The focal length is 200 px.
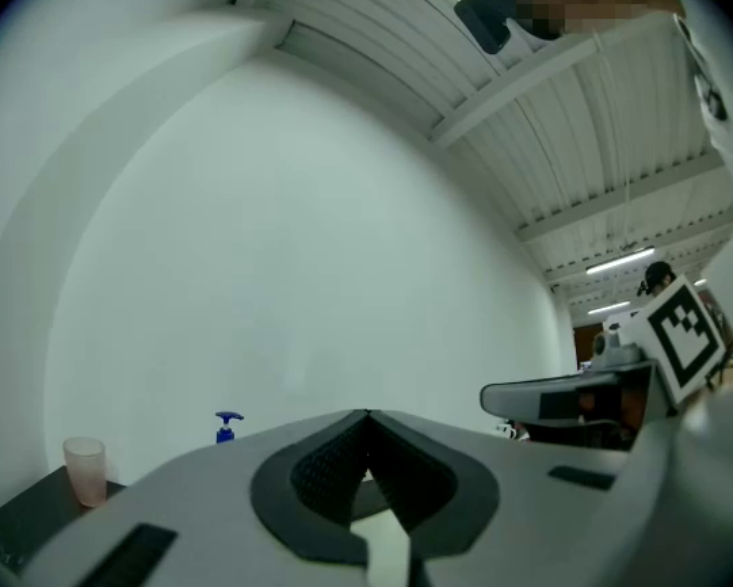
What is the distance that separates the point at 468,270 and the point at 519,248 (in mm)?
1680

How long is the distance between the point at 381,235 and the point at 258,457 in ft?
2.379

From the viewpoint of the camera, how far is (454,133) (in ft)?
4.267

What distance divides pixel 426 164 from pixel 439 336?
3.552 ft

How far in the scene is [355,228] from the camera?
662 mm

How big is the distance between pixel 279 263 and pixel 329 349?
0.813 feet

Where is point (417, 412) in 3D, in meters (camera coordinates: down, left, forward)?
(0.385, -0.168, 0.590)

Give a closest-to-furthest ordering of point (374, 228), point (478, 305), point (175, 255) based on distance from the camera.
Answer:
1. point (175, 255)
2. point (374, 228)
3. point (478, 305)

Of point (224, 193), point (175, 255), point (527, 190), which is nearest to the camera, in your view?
point (175, 255)

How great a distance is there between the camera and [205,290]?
370 mm

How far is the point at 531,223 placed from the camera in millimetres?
2179

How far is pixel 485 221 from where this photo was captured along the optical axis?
151.5 cm

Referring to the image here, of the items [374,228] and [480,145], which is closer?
[374,228]

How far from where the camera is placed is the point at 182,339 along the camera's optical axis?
0.317 meters

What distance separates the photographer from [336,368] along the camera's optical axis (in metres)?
0.487

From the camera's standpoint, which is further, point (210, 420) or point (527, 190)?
point (527, 190)

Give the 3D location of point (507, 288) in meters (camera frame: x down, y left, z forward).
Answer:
(-0.052, -1.069, 1.384)

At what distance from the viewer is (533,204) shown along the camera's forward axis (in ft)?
6.318

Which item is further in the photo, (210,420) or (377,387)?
(377,387)

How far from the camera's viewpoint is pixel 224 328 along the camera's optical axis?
0.372 meters

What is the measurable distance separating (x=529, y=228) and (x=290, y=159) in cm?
285.9

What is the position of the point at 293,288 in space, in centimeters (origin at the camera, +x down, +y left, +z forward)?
(-1.4, 18.0, 48.6)

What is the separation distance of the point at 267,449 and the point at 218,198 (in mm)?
589
